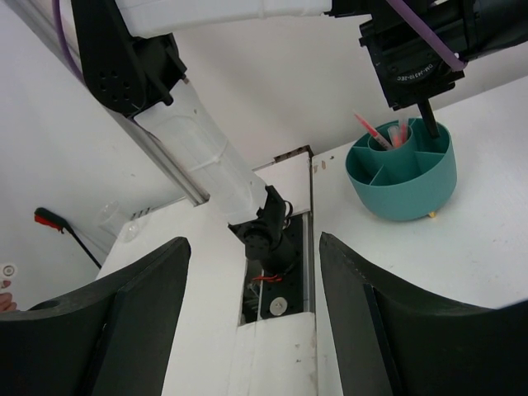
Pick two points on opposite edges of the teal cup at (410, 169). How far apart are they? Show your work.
Actual span ≈ 13.4 cm
Edge pixels: (355, 188), (453, 155)
Span in the image = sqrt((453 - 355)^2 + (188 - 155)^2) = 103 px
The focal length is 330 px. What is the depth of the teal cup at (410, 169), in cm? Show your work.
Depth = focal length * actual span / span in the image = 330 * 13.4 / 103 = 42.9 cm
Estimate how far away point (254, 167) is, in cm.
83.1
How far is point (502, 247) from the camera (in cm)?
39.5
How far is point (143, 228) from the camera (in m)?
0.889
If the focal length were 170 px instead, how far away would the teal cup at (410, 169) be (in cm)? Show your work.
Depth = focal length * actual span / span in the image = 170 * 13.4 / 103 = 22.1 cm
